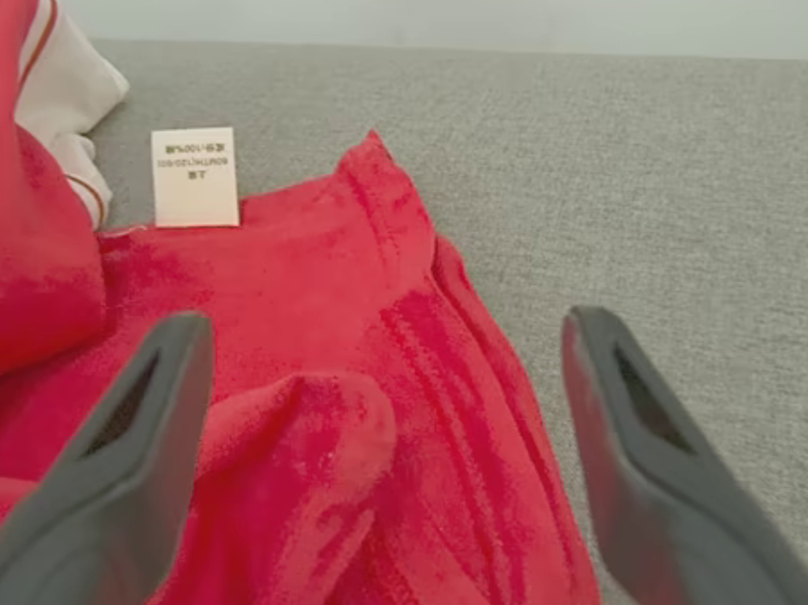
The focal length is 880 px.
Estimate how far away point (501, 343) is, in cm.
22.5
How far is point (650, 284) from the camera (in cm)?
25.2
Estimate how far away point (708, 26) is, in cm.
54.8
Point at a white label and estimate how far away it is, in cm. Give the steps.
Pixel: (196, 185)
Edge pixels: (192, 130), (198, 225)
Size in pixels = √((198 − 192)² + (225 − 130)²) = 95 px
Physical size ≈ 3.1 cm
Depth = focal length × physical size ÷ size in pixels = 880 × 3.1 ÷ 95 = 28.7 cm
